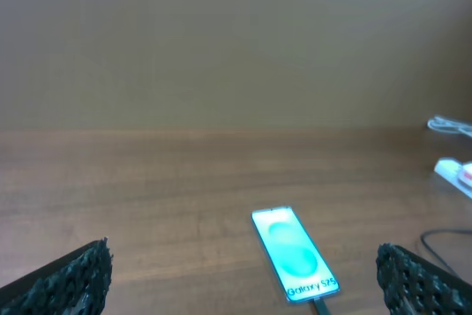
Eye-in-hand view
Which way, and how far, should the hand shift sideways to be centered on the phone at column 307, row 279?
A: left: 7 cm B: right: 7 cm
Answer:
B
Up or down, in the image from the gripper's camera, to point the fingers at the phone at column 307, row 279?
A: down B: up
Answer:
A
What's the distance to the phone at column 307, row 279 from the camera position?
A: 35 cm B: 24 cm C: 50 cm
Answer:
A
